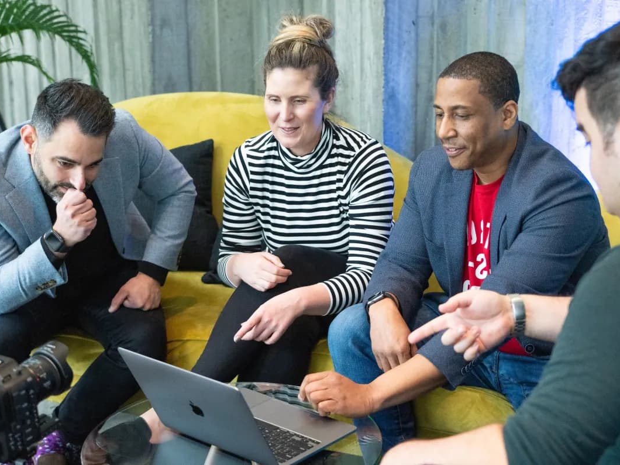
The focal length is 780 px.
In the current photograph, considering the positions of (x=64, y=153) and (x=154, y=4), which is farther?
(x=154, y=4)

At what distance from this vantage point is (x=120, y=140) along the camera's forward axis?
2.02 m

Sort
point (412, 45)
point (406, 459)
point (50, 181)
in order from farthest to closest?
point (412, 45)
point (50, 181)
point (406, 459)

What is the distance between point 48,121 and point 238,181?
1.69 feet

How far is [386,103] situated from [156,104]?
31.6 inches

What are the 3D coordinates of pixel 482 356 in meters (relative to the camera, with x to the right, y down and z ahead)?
(0.35, 0.25, 1.56)

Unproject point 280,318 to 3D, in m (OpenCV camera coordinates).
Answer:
(-0.07, 0.19, 1.72)

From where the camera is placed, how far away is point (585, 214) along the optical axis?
5.11 ft

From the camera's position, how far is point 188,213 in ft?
7.18

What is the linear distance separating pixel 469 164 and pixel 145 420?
0.85 meters

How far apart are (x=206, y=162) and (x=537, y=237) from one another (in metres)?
1.23

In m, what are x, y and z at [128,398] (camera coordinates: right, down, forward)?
(-0.47, 0.43, 1.99)

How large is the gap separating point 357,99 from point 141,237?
102 cm

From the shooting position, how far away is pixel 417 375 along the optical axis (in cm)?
151

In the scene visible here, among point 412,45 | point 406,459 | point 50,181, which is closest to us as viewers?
point 406,459

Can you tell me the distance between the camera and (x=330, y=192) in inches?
79.3

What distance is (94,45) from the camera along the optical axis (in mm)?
3050

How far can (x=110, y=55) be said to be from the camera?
306 cm

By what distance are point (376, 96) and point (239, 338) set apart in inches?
52.0

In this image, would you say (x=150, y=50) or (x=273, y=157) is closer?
(x=273, y=157)

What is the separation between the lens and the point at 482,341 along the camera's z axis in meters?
1.18

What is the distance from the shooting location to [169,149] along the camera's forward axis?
2529 millimetres

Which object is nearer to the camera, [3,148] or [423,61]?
[3,148]
